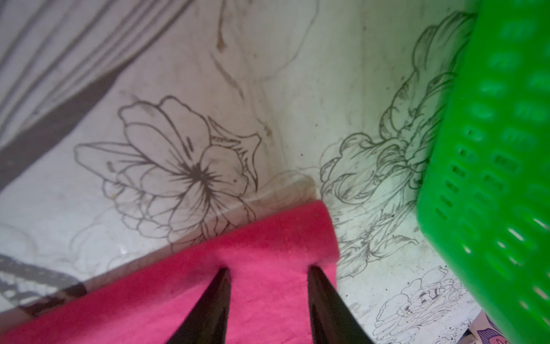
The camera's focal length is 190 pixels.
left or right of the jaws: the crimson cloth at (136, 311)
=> left
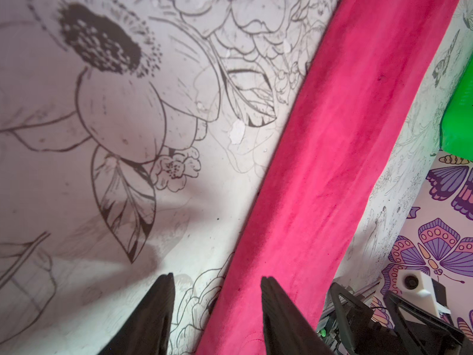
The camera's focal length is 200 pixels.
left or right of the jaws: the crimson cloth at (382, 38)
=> right
